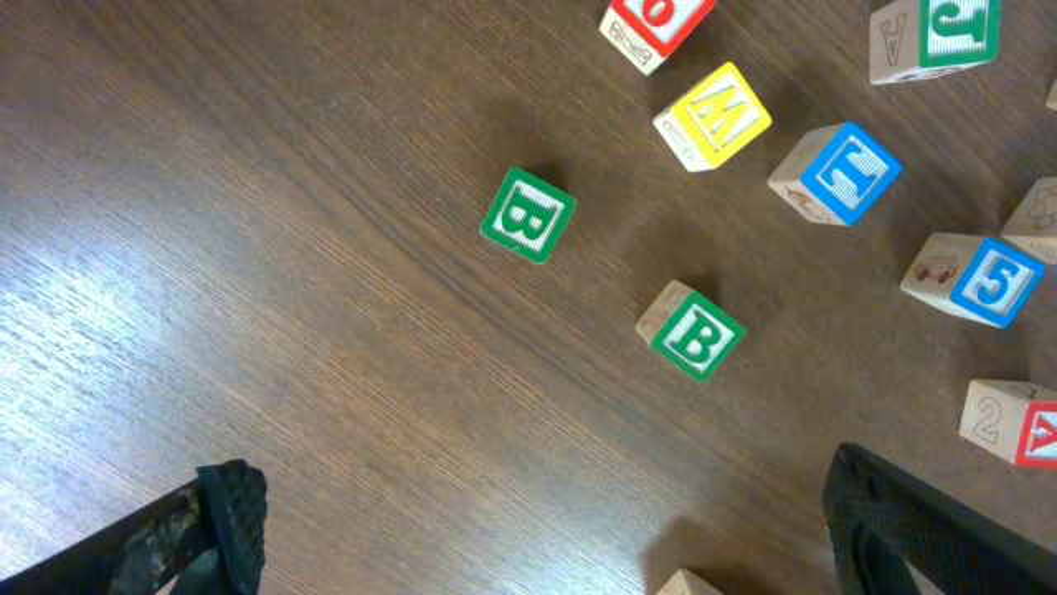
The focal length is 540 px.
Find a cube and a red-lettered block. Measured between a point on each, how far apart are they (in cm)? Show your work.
Cube: at (975, 278), depth ≈ 22.0 cm
Red-lettered block: at (648, 47), depth ≈ 20.6 cm
Gap in the image plane ≈ 16.5 cm
Depth gap = 22.0 - 20.6 = 1.4 cm
Distance = √(gap in the image plane² + depth gap²) = √(16.5² + 1.4²) = 16.6 cm
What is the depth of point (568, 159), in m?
0.240
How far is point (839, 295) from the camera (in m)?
0.252
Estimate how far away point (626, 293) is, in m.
0.251
